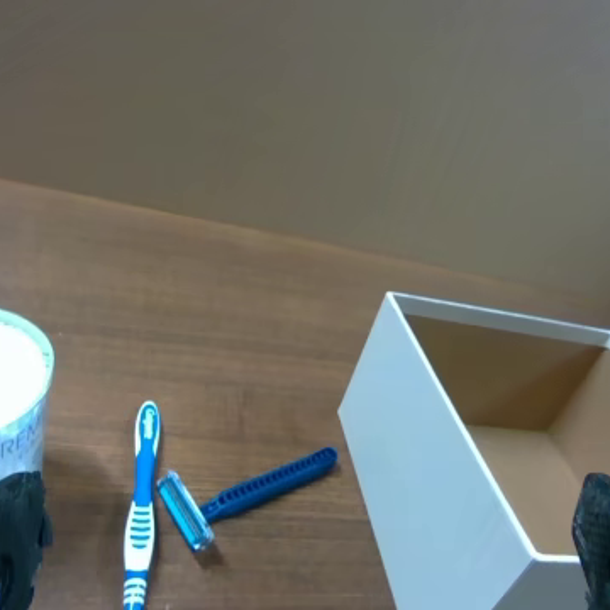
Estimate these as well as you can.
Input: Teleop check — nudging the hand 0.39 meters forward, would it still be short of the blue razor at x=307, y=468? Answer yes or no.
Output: No.
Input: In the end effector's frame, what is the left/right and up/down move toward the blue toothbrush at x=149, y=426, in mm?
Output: Left: 96 millimeters, down: 130 millimeters.
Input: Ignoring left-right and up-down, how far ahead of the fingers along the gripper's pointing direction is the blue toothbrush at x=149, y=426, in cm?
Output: 18.4 centimeters.
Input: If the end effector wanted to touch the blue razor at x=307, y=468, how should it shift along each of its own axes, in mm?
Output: Left: 5 millimeters, down: 156 millimeters, forward: 178 millimeters.
